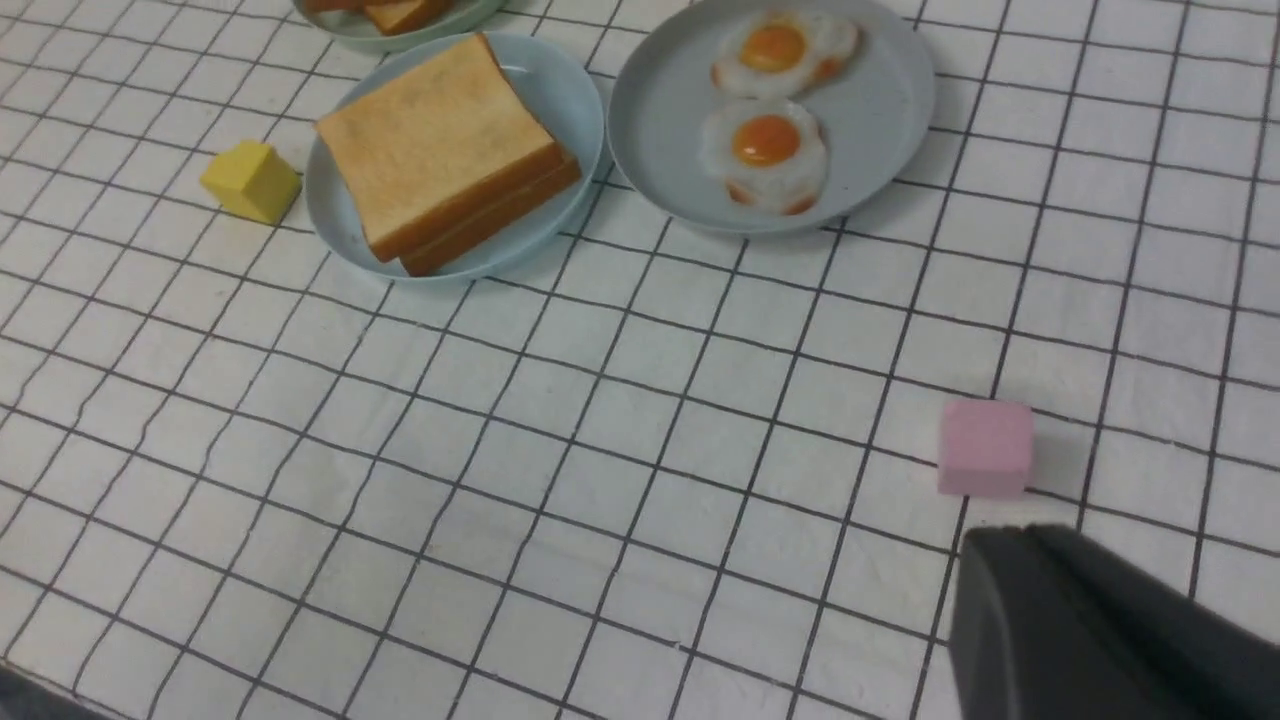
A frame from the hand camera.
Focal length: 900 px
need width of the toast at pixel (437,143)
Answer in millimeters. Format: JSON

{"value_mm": 110}

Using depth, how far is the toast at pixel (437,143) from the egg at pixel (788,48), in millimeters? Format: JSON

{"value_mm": 216}

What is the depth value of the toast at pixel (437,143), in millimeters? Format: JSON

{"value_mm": 522}

